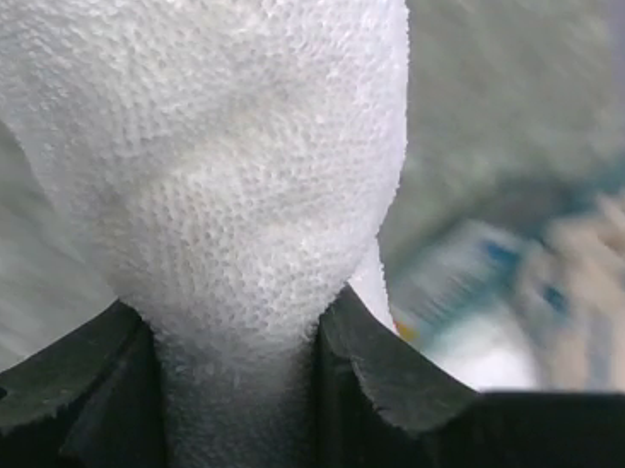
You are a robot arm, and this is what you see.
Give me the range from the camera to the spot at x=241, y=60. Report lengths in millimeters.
About 89 millimeters.

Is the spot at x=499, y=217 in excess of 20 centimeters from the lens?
Yes.

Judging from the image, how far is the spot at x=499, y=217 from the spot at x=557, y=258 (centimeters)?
About 9.7 centimeters.

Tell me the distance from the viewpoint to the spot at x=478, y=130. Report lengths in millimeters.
About 419 millimeters.

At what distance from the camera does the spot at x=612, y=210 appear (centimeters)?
About 35.1 centimeters.

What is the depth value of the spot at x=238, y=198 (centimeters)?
About 9.6 centimeters.

